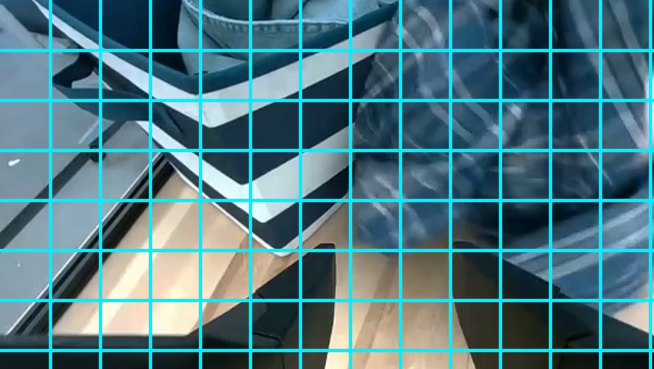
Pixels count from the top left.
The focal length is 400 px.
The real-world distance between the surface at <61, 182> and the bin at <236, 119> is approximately 202.0 cm.
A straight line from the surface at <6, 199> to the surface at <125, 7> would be 196.3 cm long.
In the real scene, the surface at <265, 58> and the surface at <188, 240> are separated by 31.4 cm, point to point.
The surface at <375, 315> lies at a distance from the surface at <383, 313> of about 0.9 cm.
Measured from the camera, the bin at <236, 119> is 26.2 cm away.
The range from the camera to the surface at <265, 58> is 24.4 cm.
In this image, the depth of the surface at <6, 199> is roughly 187.9 cm.
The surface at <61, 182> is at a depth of 190.2 cm.
